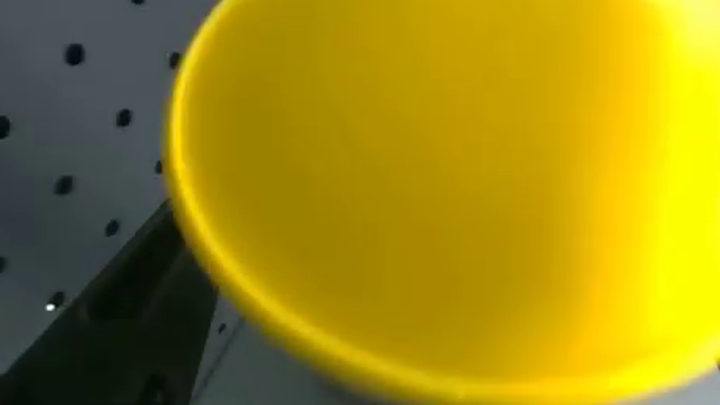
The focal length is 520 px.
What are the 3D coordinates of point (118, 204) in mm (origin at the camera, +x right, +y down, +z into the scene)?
(-73, 1, 166)

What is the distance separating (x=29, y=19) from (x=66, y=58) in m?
0.013

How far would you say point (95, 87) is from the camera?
0.480 ft

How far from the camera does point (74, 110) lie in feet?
0.471

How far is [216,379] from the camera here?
242 mm

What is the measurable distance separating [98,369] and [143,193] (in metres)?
0.109

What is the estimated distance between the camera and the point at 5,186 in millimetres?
134

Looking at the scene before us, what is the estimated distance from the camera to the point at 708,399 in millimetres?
202

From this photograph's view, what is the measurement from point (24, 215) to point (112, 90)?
0.040 metres

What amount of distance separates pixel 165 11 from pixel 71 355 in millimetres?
116

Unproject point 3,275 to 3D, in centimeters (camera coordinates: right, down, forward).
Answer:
(-9.0, 1.9, 14.1)

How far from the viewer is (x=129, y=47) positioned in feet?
0.498

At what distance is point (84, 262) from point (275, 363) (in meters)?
0.108

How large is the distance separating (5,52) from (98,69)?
0.024 meters

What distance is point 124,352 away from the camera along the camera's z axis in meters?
0.075

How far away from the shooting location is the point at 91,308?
3.24 inches

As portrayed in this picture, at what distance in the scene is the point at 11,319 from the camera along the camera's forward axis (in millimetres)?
147

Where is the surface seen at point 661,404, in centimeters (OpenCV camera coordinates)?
(12.5, 8.4, 20.4)
